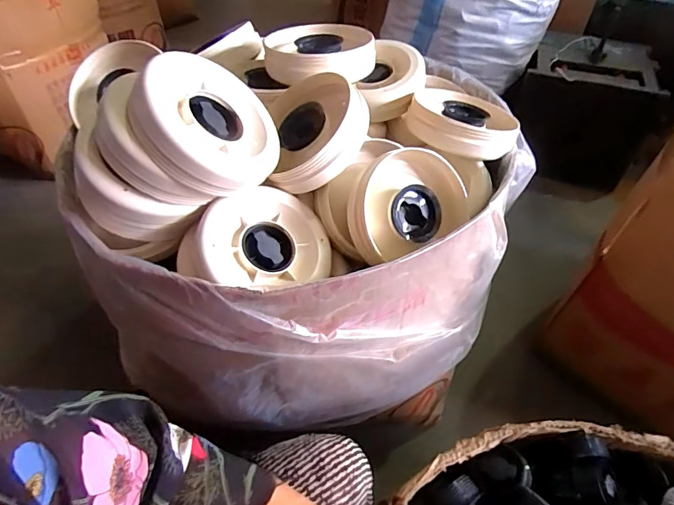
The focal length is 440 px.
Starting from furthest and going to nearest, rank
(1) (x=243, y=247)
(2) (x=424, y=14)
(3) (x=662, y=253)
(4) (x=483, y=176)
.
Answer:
(2) (x=424, y=14), (3) (x=662, y=253), (4) (x=483, y=176), (1) (x=243, y=247)

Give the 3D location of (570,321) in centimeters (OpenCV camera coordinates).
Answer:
(47.0, 14.0, 87.0)

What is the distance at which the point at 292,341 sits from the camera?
509mm

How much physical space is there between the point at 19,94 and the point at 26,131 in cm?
11.0

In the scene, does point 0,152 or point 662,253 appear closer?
point 662,253

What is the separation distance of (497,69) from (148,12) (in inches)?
55.79

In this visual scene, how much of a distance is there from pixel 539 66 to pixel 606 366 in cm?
93.4

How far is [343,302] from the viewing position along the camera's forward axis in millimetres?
473

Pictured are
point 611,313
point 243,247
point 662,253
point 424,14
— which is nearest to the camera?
point 243,247

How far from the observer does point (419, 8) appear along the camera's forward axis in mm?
1315

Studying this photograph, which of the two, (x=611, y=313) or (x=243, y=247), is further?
(x=611, y=313)

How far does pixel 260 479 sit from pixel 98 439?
0.439ft

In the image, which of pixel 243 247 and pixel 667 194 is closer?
pixel 243 247

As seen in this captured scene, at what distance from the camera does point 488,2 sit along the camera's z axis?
1.22m

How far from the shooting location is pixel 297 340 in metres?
0.51

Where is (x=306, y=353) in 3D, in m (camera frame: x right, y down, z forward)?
(-0.036, 0.122, 0.529)

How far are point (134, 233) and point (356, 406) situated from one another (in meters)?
0.40

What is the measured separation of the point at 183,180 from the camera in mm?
448

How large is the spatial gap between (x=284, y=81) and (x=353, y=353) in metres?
0.38

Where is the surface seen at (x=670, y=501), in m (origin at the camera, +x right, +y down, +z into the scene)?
(0.410, 0.306, 0.525)

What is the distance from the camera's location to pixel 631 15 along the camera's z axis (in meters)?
1.57

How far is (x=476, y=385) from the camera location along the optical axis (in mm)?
1055

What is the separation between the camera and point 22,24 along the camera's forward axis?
124.5cm
